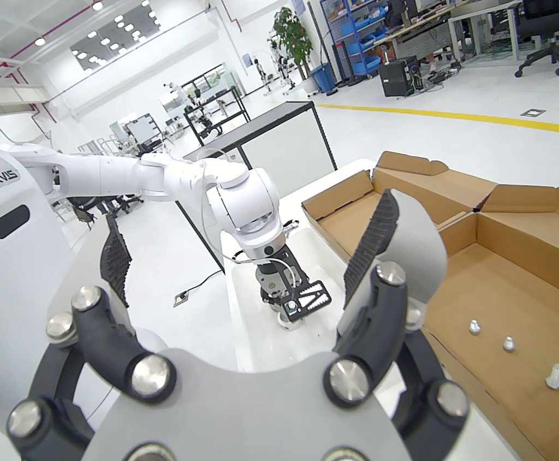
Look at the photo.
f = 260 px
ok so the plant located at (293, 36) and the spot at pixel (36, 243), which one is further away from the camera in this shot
It would be the plant located at (293, 36).

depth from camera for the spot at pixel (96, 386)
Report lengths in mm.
About 362 mm.

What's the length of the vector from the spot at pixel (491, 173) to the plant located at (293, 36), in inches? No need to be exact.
Approximately 173 in.

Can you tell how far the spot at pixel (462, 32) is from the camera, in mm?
Close to 3344 mm.

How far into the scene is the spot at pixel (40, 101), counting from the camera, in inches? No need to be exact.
Roughly 204 in from the viewpoint.

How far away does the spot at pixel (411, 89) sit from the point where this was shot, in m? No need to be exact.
I'd say 3.32 m.

